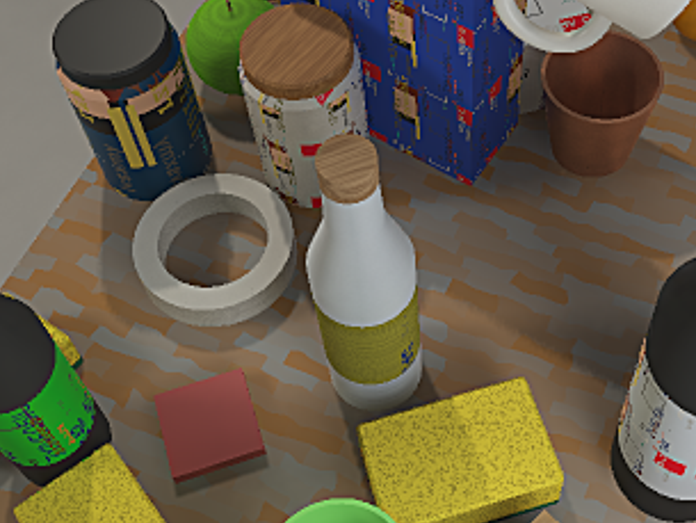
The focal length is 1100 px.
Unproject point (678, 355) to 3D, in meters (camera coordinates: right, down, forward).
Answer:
(0.153, 0.043, 0.503)

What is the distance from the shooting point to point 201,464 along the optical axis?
0.688m

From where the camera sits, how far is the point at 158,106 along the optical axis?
722mm

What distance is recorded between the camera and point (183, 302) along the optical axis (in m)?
0.733

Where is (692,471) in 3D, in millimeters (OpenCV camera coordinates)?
(184, 112, 582)

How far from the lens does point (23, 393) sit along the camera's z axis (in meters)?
0.595

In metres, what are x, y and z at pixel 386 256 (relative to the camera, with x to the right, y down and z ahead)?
(0.020, -0.002, 0.576)

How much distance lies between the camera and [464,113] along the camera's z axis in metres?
0.724

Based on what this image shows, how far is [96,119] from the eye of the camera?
2.379 feet

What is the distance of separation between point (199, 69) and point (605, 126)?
0.301 metres

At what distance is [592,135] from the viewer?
73.1cm

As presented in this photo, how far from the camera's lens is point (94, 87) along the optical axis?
0.700 metres

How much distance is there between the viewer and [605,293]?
0.737 meters
